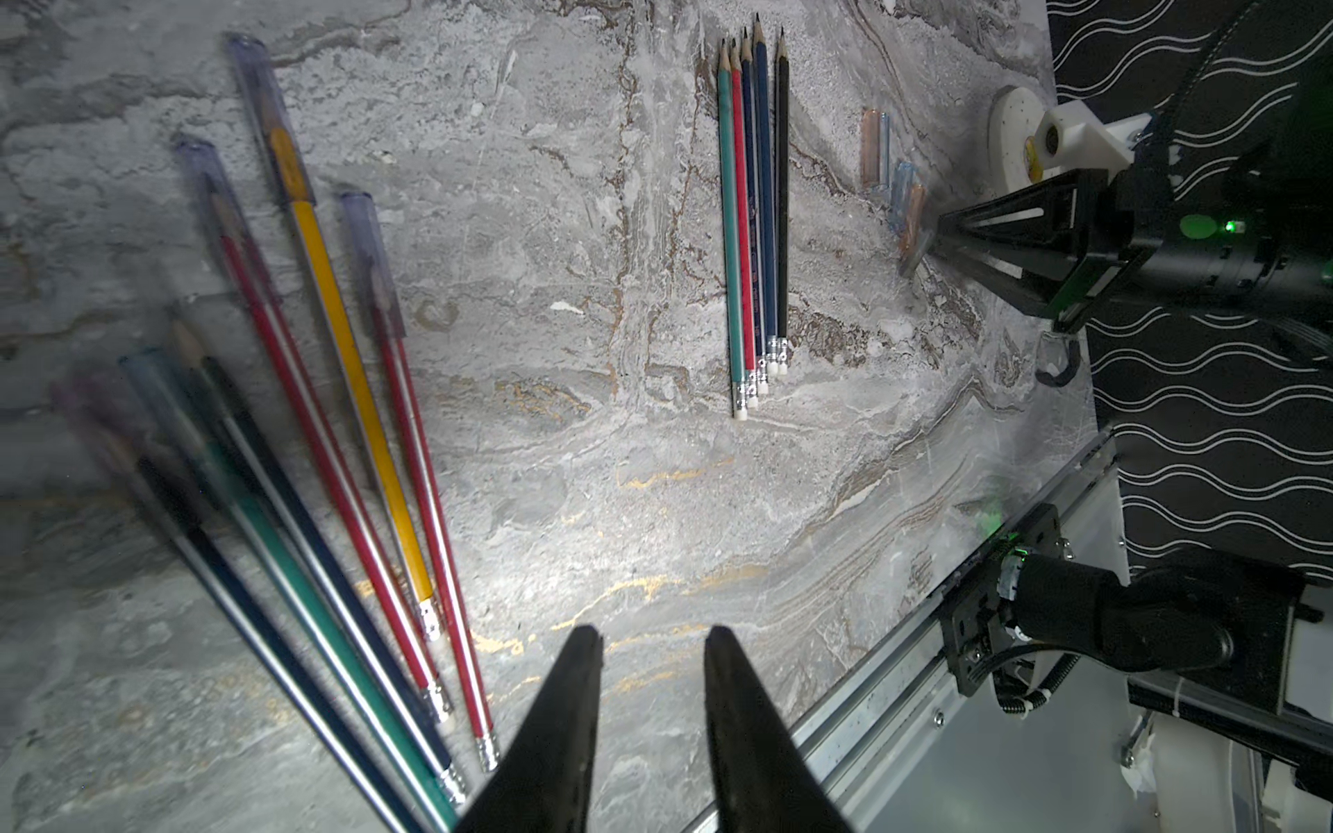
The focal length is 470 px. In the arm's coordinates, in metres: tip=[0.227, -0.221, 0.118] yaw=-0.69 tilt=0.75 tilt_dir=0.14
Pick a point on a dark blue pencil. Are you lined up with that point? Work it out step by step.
Dark blue pencil: at (761, 47)
Going straight down, the gripper lands at: (512, 545)
Error right in the picture ~ 0.129 m
Error up in the picture ~ 0.239 m
Picture right, in the arm's axes = (cos(yaw), sin(yaw)) = (cos(-0.69), sin(-0.69)) = (0.771, -0.637)
Picture up, in the arm's axes = (-sin(yaw), cos(yaw)) = (0.637, 0.771)
Move = error right * picture right + error up * picture up = 0.129 * (0.771, -0.637) + 0.239 * (0.637, 0.771) = (0.252, 0.102) m
Goal = tip + move = (0.227, -0.221) + (0.252, 0.102) = (0.479, -0.119) m
Distance to move = sqrt(0.252**2 + 0.102**2) = 0.272 m
Lined up (within 0.02 m)? 0.272 >= 0.02, so no
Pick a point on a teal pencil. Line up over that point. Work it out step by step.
Teal pencil: at (724, 64)
Going straight down, the gripper lands at: (512, 545)
Error right in the picture ~ 0.103 m
Error up in the picture ~ 0.220 m
Picture right, in the arm's axes = (cos(yaw), sin(yaw)) = (cos(-0.69), sin(-0.69)) = (0.771, -0.637)
Picture up, in the arm's axes = (-sin(yaw), cos(yaw)) = (0.637, 0.771)
Move = error right * picture right + error up * picture up = 0.103 * (0.771, -0.637) + 0.220 * (0.637, 0.771) = (0.220, 0.104) m
Goal = tip + move = (0.227, -0.221) + (0.220, 0.104) = (0.447, -0.117) m
Distance to move = sqrt(0.220**2 + 0.104**2) = 0.243 m
Already lined up (within 0.02 m)? 0.243 >= 0.02, so no
